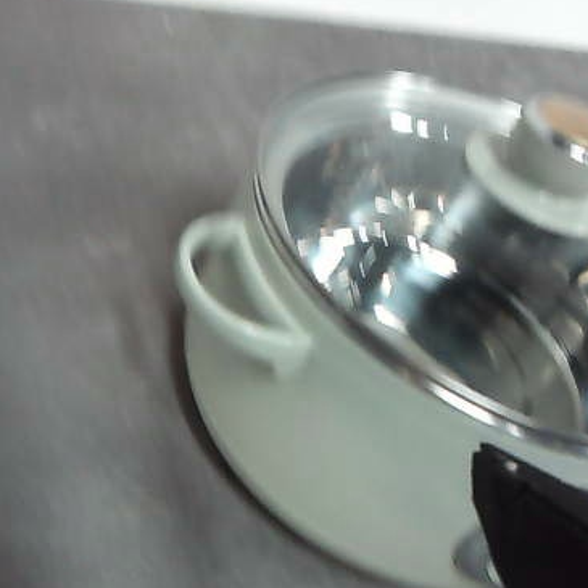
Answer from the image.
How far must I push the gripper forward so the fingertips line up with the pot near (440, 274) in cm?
About 29.3 cm.
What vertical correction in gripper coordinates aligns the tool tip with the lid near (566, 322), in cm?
Down: 7.0 cm.
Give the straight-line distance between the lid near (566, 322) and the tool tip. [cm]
About 33.4 cm.
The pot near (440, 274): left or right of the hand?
Right.
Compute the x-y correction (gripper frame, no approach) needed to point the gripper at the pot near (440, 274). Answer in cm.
Right: 12.2 cm; down: 5.0 cm.
